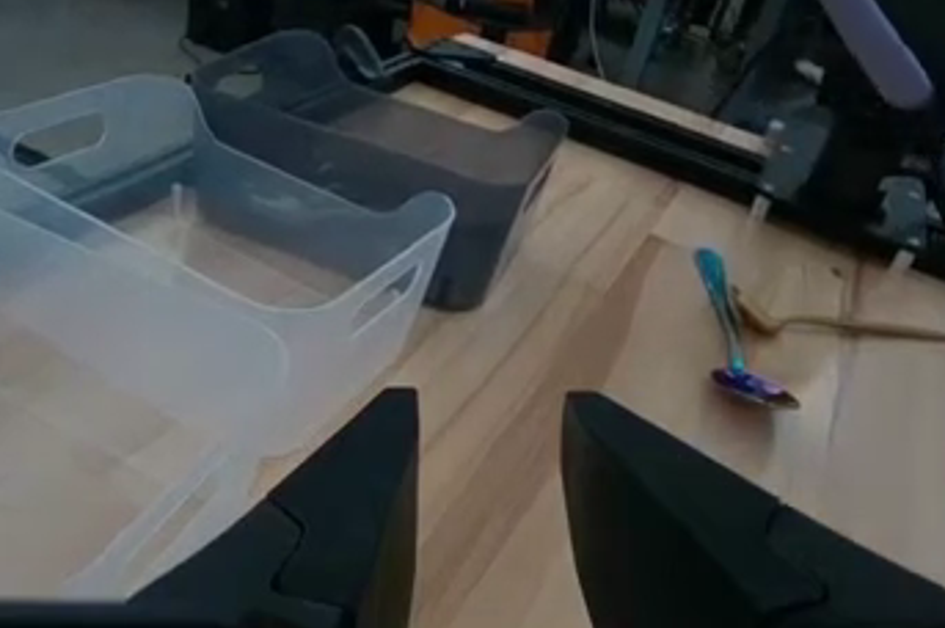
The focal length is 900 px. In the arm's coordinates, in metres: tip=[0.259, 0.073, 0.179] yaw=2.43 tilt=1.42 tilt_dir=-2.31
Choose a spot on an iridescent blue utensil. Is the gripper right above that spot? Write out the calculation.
Iridescent blue utensil: pixel (734, 381)
Going straight down, the gripper lands: below the image
Error right in the image ≈ 0.191 m
Error up in the image ≈ 0.296 m
Image right, in the arm's axes = (cos(yaw), sin(yaw)) = (cos(2.43), sin(2.43)) = (-0.757, 0.653)
Image up, in the arm's axes = (-sin(yaw), cos(yaw)) = (-0.653, -0.757)
Move = error right × image right + error up × image up = 0.191 × (-0.757, 0.653) + 0.296 × (-0.653, -0.757) = (-0.338, -0.099) m
Goal = tip + move = (0.259, 0.073) + (-0.338, -0.099) = (-0.079, -0.026) m
Distance to move = √((-0.338)² + (-0.099)²) = 0.352 m
Lined up (within 0.02 m)? 0.352 ≥ 0.02, so no
